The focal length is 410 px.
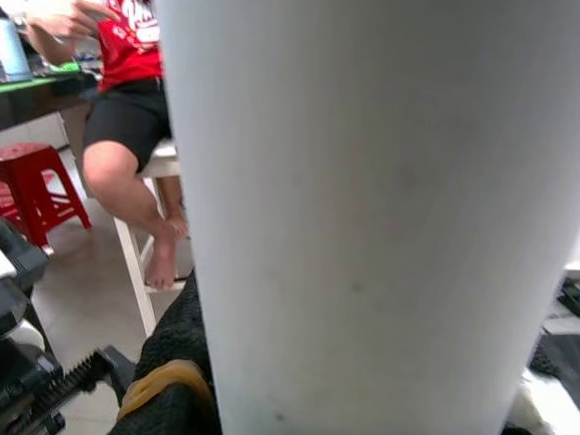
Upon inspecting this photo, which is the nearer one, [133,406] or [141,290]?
[133,406]

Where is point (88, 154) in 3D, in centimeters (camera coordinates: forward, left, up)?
(87.6, 44.3, 14.0)

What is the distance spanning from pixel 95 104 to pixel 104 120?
0.254ft

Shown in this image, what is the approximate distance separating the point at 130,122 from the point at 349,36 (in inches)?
39.01

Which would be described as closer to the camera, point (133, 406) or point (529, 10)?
point (529, 10)

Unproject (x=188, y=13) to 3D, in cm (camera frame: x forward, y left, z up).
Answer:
(4.4, 1.1, 2.3)

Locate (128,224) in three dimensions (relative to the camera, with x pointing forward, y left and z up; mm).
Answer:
(979, 395, -18)

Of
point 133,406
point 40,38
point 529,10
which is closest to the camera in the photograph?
point 529,10

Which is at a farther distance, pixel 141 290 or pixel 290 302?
pixel 141 290

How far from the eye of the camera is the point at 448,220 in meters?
0.05

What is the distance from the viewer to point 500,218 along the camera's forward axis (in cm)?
4.6

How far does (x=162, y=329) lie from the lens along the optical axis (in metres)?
0.07

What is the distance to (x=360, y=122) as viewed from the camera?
4.4 cm

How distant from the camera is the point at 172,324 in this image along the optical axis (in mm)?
73

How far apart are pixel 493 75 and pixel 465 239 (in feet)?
0.06

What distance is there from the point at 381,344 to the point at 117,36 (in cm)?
112.2

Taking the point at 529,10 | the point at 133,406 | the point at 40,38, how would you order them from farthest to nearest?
the point at 40,38 > the point at 133,406 > the point at 529,10

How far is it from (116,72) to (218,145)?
1.11 meters

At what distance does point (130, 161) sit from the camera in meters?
0.90

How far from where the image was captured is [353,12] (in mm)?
41

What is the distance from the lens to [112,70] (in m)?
1.00

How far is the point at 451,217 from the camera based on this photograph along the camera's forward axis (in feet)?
0.15
